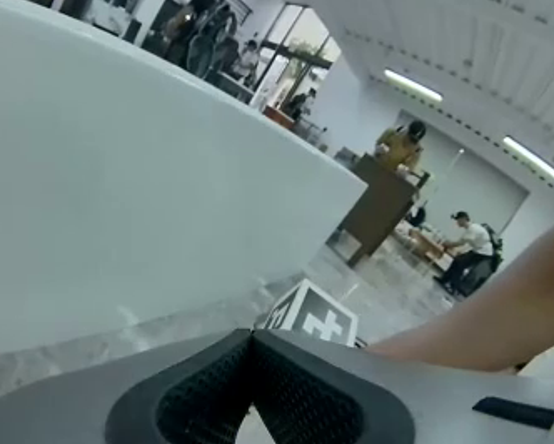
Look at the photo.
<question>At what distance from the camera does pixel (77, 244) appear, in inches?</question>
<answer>Roughly 11.7 in from the viewpoint.</answer>
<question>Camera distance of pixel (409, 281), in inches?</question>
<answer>Close to 108.1 in.</answer>
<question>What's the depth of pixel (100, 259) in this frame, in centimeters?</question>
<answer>34.5 cm or so.</answer>
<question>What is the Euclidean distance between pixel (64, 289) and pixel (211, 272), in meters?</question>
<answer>My estimate is 0.361 m.</answer>
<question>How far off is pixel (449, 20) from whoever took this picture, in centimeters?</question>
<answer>230.8 cm from the camera.</answer>
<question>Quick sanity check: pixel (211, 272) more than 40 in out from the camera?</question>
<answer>No.</answer>
